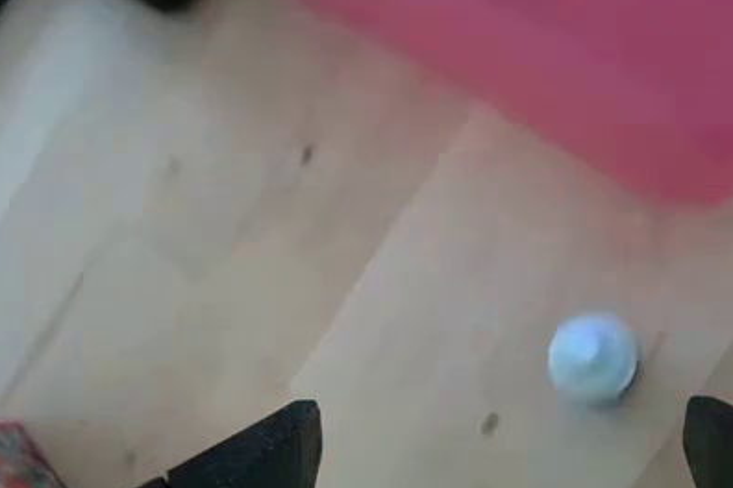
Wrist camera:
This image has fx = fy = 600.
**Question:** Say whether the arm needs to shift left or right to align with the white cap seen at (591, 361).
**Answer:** That's right.

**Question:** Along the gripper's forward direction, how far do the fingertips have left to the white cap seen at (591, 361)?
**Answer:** About 7 mm, forward only.

